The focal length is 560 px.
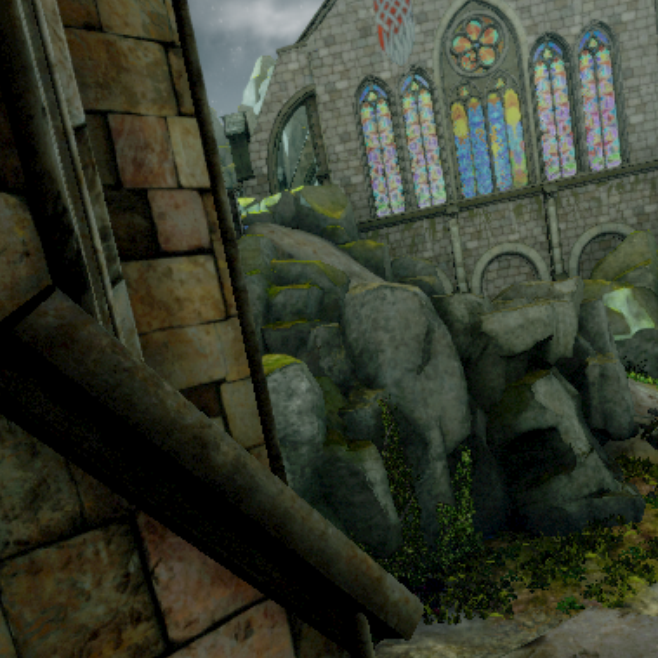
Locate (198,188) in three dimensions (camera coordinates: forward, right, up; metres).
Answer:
(4.01, -0.90, 0.94)

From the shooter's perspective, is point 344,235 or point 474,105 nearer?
point 344,235

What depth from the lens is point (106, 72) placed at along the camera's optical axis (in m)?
3.70

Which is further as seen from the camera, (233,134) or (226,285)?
(233,134)

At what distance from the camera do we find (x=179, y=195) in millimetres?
3912

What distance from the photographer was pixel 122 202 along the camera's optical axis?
3654 mm

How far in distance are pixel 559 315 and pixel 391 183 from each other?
51.0 m

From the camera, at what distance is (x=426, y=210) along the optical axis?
99.0 ft

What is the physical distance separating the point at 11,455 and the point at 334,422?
13.6 m

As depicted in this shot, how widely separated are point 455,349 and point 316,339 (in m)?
4.09

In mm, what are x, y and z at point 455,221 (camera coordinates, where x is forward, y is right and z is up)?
(30017, 6539, 5328)

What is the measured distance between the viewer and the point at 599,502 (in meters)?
15.1

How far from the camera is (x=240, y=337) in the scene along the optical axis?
161 inches

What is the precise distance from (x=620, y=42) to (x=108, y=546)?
114ft

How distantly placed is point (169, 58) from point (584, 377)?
17.9 m

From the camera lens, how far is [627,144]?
1167 inches

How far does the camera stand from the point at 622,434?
18.3 metres

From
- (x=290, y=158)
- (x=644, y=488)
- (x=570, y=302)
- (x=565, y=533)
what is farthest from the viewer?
(x=290, y=158)

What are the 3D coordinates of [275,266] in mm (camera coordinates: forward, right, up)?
(22268, -2120, 2282)

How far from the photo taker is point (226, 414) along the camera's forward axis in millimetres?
3936

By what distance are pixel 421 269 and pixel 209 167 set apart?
1002 inches

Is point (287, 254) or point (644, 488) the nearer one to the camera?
point (644, 488)

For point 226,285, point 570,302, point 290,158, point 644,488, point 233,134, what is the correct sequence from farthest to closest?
1. point 290,158
2. point 233,134
3. point 570,302
4. point 644,488
5. point 226,285
